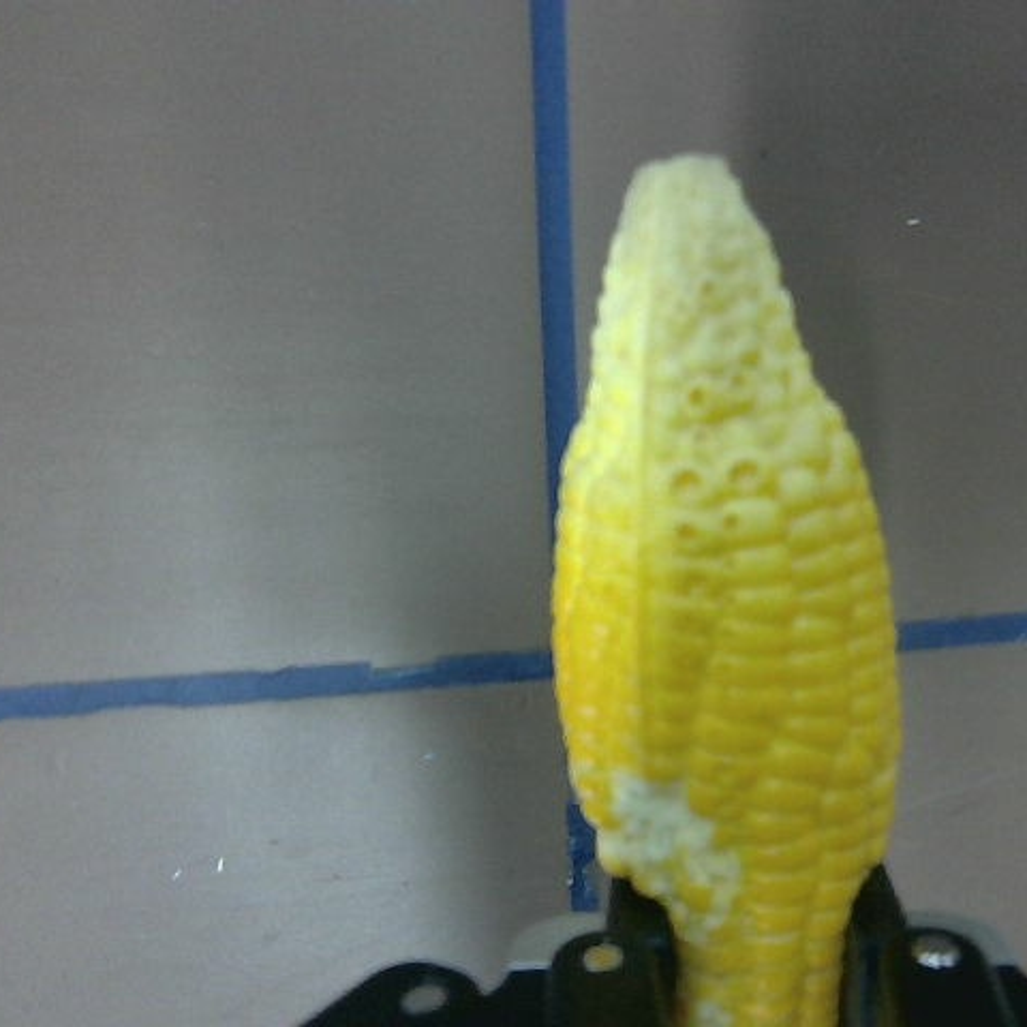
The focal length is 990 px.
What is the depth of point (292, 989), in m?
0.322
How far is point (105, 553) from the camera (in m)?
0.291
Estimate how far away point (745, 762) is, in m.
0.125
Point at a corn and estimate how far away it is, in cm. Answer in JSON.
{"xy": [728, 672], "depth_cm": 12.4}
